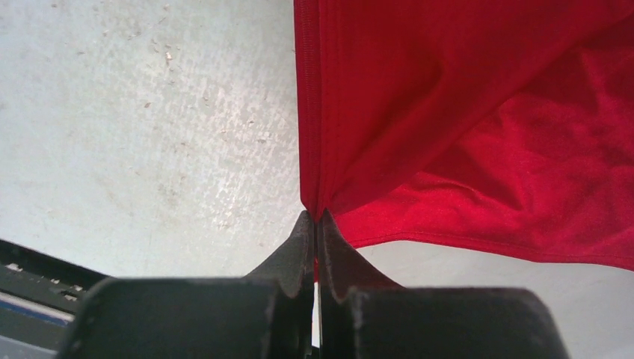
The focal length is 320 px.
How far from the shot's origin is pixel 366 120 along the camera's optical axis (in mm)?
153

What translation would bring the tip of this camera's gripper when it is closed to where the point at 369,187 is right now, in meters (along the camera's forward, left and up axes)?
(0.020, -0.028, 0.013)

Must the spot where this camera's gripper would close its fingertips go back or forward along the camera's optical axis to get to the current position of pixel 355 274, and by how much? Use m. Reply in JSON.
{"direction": "back", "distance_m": 0.070}

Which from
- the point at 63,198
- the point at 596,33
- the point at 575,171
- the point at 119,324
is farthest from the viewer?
the point at 63,198

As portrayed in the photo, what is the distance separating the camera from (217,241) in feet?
0.706

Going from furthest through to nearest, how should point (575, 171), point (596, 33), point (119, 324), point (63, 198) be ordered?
point (63, 198) > point (575, 171) > point (596, 33) > point (119, 324)

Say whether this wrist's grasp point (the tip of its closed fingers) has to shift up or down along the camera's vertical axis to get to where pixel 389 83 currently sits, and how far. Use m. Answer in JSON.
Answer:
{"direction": "up", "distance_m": 0.061}

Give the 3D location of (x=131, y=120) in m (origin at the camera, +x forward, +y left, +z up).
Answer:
(0.169, 0.100, 0.032)

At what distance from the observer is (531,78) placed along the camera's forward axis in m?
0.142

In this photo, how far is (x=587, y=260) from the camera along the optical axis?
0.637 feet

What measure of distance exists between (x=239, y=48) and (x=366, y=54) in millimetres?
57

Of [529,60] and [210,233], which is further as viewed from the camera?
[210,233]

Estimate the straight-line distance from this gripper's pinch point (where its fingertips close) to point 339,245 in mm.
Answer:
50

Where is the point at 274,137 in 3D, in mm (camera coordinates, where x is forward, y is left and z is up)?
(168, 24, 22)

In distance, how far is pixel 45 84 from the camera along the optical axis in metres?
0.162

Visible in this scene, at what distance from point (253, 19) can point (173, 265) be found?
181 millimetres

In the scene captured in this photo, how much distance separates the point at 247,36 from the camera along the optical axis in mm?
141

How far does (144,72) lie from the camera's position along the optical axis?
15.4 centimetres

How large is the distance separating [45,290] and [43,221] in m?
0.086

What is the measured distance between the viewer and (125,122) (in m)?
0.170

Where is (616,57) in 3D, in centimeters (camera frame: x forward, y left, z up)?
(13.5, -12.6, 5.2)

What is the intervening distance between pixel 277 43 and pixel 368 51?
0.132 feet

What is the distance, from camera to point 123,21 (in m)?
0.142

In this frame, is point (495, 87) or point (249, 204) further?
point (249, 204)

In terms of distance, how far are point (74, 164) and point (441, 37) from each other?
211 mm

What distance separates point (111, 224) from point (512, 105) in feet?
0.818

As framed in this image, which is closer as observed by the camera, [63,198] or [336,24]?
[336,24]
